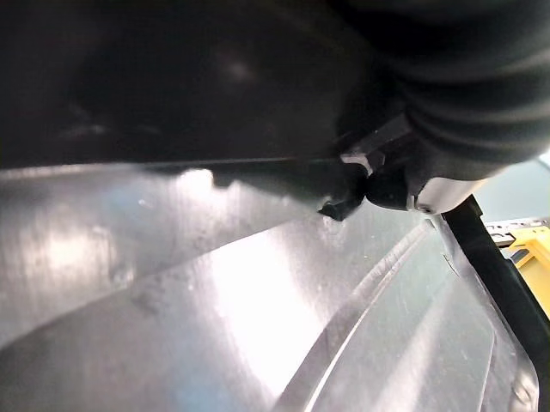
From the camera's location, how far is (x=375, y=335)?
3.23 inches

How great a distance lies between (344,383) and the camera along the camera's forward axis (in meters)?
0.066

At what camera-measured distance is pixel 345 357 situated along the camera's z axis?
2.73 inches

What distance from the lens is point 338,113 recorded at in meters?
0.067

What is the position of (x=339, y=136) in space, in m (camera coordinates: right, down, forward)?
(0.016, -0.023, 0.075)

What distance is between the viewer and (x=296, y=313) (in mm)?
65

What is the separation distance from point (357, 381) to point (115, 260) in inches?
2.56

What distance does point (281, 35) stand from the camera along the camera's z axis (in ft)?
0.148

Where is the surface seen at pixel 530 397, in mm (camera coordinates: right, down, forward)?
(144, 106, 148)

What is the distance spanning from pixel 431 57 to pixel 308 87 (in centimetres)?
2.4

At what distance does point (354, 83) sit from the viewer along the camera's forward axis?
0.189 feet

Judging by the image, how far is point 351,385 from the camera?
6.6 cm

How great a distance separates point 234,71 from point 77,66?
0.024 m

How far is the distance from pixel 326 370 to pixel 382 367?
0.025m

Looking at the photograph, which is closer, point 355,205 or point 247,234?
point 247,234

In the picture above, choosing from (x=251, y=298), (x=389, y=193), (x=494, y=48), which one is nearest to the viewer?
(x=494, y=48)

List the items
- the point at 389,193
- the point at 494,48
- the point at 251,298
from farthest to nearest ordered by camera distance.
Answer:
the point at 389,193 → the point at 251,298 → the point at 494,48

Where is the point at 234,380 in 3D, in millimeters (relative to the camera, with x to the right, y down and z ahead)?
(-9, 31, 49)

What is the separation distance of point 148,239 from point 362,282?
0.226ft

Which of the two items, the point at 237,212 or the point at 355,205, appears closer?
the point at 237,212

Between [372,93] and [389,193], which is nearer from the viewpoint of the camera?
[372,93]

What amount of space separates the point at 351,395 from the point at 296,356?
2.0 centimetres

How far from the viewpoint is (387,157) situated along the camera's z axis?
0.083 m
